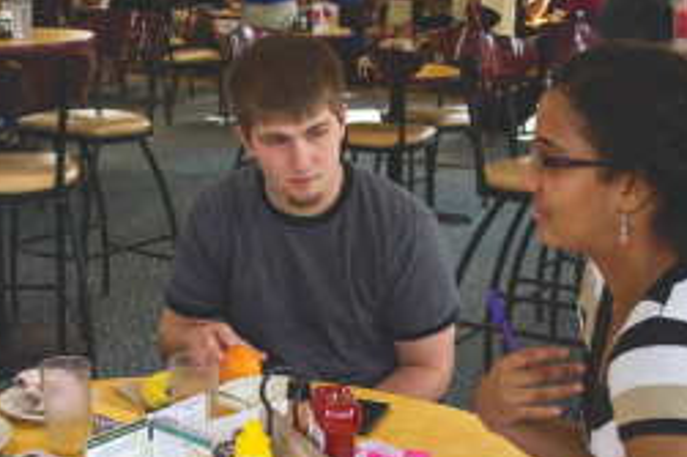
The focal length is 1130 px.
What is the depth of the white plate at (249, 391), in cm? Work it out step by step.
Opposite edges: (217, 398), (287, 386)
Physical size ≈ 11.4 cm
Size in the image = √((287 − 217)² + (398 − 386)²) = 71 px
Depth = focal length × physical size ÷ size in the image = 1130 × 11.4 ÷ 71 = 181.4 cm
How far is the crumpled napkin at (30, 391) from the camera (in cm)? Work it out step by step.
Opposite edges: (35, 367), (38, 411)
Physical size ≈ 7.0 cm
Size in the image = √((38 − 35)² + (411 − 367)²) = 44 px
Depth = focal length × physical size ÷ size in the image = 1130 × 7.0 ÷ 44 = 179.8 cm
